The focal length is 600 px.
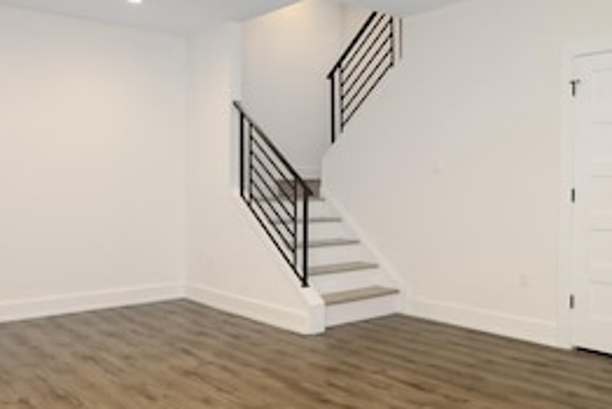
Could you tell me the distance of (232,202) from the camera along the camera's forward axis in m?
5.84

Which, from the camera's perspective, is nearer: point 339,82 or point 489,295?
point 489,295

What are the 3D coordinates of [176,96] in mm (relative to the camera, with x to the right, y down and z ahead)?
(-1402, -1181, 6487)

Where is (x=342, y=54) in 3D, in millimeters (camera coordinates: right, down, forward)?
(457, -1856, 7309)

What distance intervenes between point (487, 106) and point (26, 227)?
4266 mm

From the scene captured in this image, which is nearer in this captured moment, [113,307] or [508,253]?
[508,253]

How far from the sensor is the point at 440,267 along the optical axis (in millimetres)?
5410

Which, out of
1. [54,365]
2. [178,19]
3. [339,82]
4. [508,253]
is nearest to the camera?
[54,365]

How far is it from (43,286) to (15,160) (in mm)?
1199

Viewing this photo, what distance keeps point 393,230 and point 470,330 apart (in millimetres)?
1232

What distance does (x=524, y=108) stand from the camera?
15.6 feet

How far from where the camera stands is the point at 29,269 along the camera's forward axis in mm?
5559

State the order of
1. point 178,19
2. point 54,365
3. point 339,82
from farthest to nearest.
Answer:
point 339,82 → point 178,19 → point 54,365

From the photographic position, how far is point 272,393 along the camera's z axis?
11.7ft

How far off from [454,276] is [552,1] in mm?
2401

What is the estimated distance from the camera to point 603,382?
3.78 m

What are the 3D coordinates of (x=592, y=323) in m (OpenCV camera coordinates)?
(2.11, 0.87, 4.38)

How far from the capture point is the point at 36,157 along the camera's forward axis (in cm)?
557

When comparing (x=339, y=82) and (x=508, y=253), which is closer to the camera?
(x=508, y=253)

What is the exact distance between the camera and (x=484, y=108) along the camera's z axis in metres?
5.02

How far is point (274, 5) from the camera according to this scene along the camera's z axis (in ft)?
17.4

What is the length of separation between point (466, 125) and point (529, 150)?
640 millimetres

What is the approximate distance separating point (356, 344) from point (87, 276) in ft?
9.41
